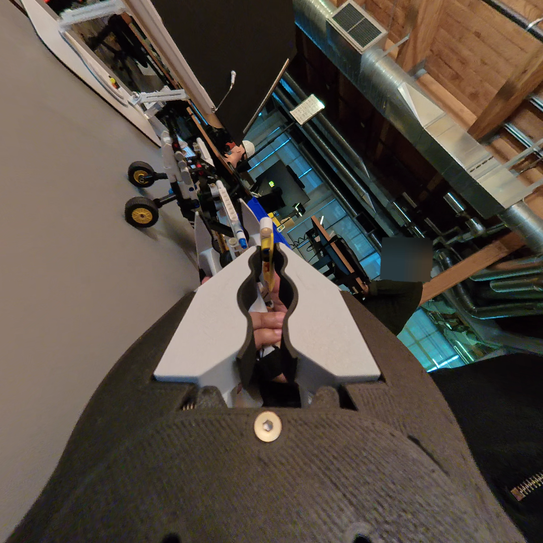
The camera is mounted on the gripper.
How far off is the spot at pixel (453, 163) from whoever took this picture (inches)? Depth: 92.5 inches.
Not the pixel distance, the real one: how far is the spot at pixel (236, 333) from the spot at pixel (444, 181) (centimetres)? Around 446.2 centimetres.
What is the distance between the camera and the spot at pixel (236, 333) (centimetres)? Somewhere near 7.7 centimetres.
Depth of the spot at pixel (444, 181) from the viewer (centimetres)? The spot at pixel (444, 181) sits about 342.6 centimetres away.
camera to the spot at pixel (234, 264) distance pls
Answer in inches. About 4.5 inches.
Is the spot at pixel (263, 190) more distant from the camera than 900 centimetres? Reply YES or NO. NO
